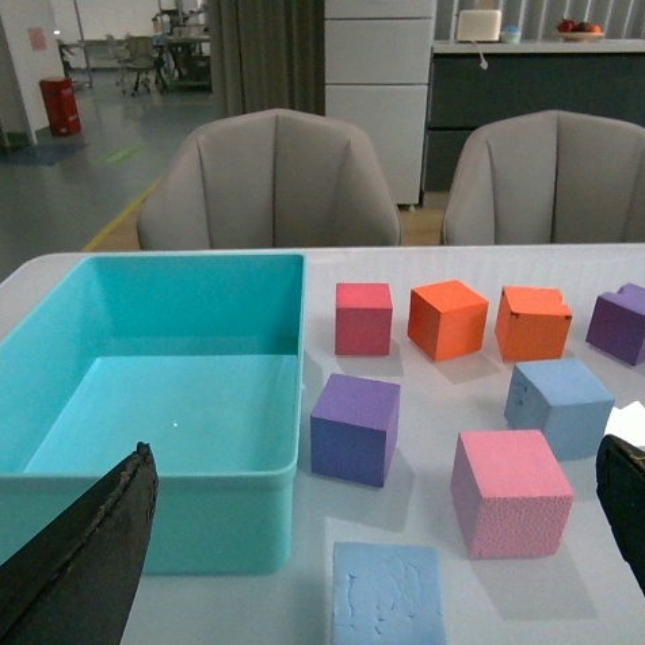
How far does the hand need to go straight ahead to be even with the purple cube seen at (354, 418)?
23.5 cm or so.
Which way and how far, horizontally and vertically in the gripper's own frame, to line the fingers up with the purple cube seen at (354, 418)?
The gripper should go 2.2 cm to the right and 18.8 cm down.
